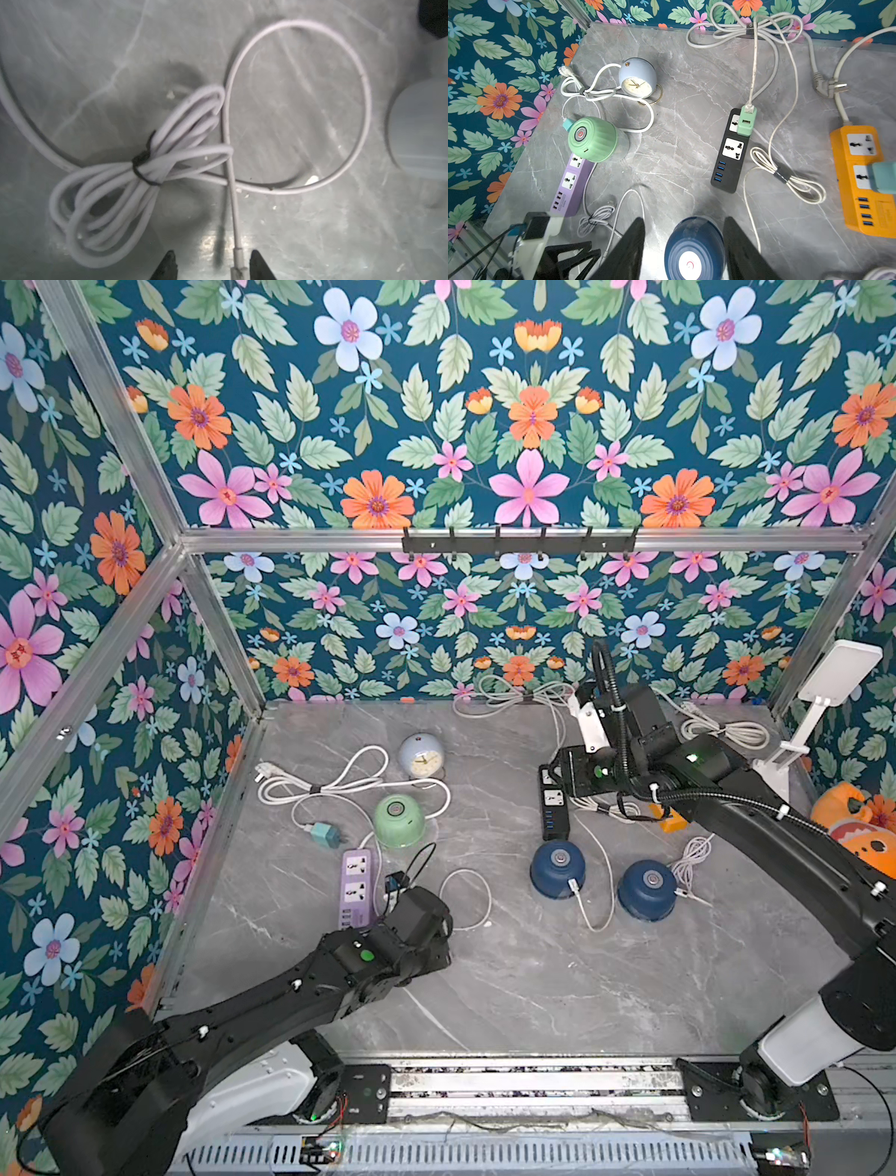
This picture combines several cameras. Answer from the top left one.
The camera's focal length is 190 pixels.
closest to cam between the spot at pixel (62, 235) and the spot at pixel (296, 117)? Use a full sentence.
Between the spot at pixel (296, 117) and the spot at pixel (62, 235), the nearer to the camera turns out to be the spot at pixel (62, 235).

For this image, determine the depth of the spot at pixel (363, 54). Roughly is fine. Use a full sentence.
The spot at pixel (363, 54) has a depth from the camera of 0.17 metres.

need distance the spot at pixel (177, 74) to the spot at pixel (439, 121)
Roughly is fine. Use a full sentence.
The direct distance between the spot at pixel (177, 74) and the spot at pixel (439, 121) works out to 0.19 metres.

